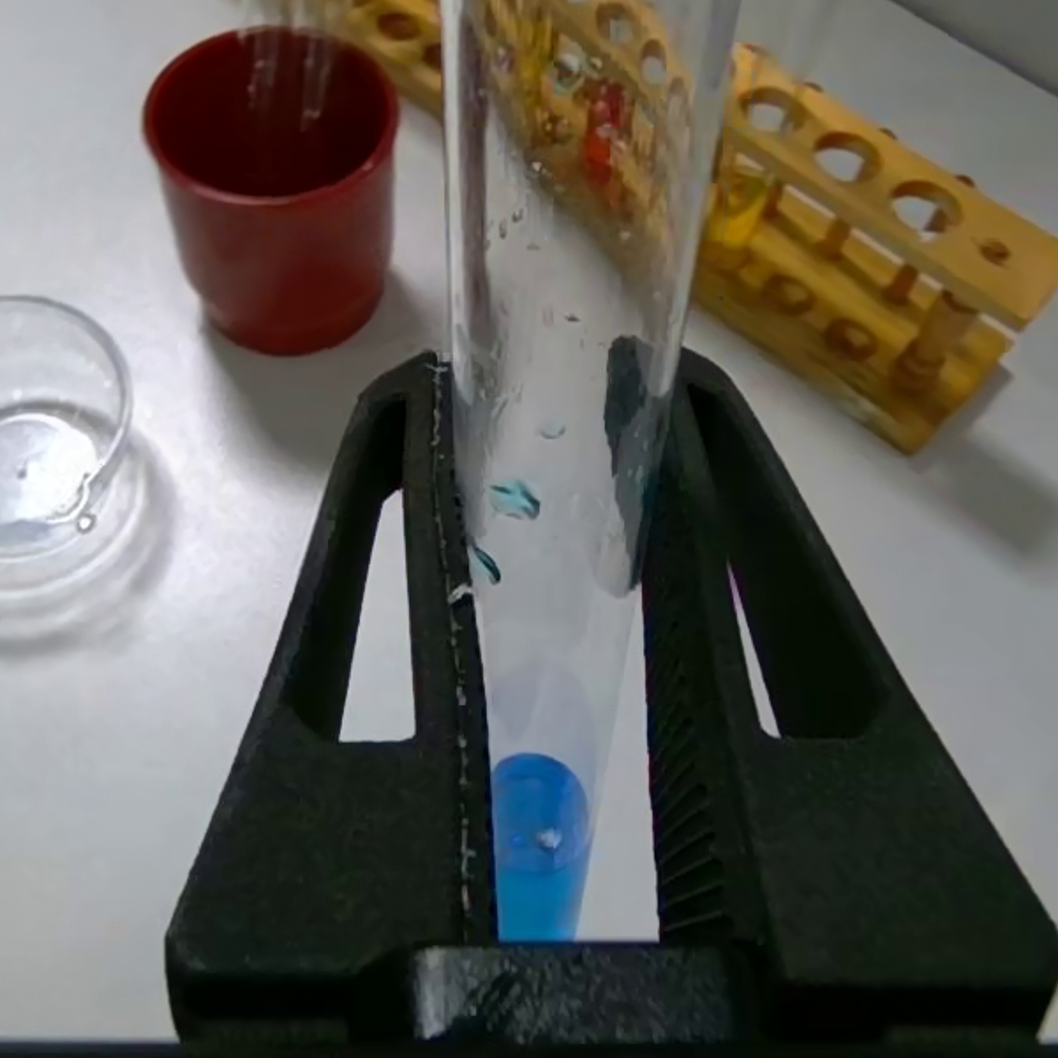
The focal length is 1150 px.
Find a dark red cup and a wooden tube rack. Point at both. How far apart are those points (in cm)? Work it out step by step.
Dark red cup: pixel (304, 293), depth ≈ 38.6 cm
Wooden tube rack: pixel (859, 314), depth ≈ 42.7 cm
Gap across the image ≈ 20.1 cm
Depth gap = 42.7 − 38.6 = 4.1 cm
Total distance = √(gap across the image² + depth gap²) = √(20.1² + 4.1²) = 20.5 cm
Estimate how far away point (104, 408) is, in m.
0.406
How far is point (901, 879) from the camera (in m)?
0.080
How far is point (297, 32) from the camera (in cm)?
37.6
